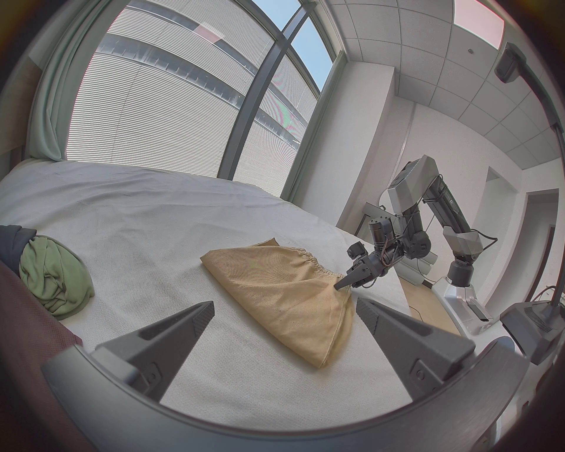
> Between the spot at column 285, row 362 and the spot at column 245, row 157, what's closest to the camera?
The spot at column 285, row 362 is closer.
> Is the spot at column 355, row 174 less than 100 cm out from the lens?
no
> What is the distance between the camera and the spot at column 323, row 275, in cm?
32.4 cm from the camera.
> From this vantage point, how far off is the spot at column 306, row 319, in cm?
Depth: 18.7 cm.
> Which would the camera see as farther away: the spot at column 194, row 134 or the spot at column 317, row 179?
Farther: the spot at column 317, row 179
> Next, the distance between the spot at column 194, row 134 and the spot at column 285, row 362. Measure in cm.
I'd say 144.3 cm.
